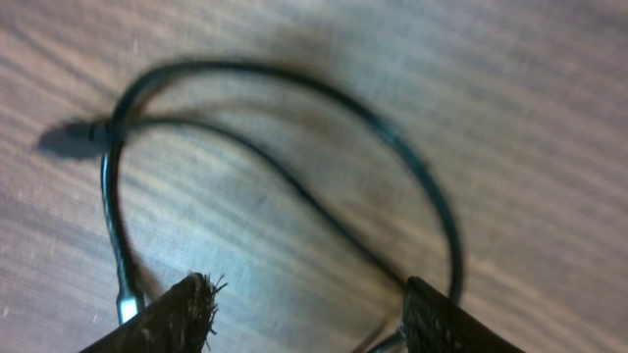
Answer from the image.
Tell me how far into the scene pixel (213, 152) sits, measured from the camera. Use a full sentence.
The estimated depth of pixel (213, 152) from the camera is 137 mm.
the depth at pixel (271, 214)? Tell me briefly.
Measured from the camera, pixel (271, 214) is 145 mm away.
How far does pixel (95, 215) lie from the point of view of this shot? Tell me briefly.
The distance between the lens and pixel (95, 215) is 143 mm.
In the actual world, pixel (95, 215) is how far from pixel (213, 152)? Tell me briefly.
Straight-line distance, pixel (95, 215) to pixel (213, 152): 63 mm.
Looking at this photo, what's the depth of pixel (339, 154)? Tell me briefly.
The camera is separated from pixel (339, 154) by 139 mm.
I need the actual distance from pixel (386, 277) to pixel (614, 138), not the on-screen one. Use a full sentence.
The vector from pixel (386, 277) to pixel (614, 138) has a length of 119 mm.
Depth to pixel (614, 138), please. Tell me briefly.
The photo places pixel (614, 138) at a depth of 140 mm.
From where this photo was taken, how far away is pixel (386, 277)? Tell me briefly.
The scene depth at pixel (386, 277) is 155 mm.
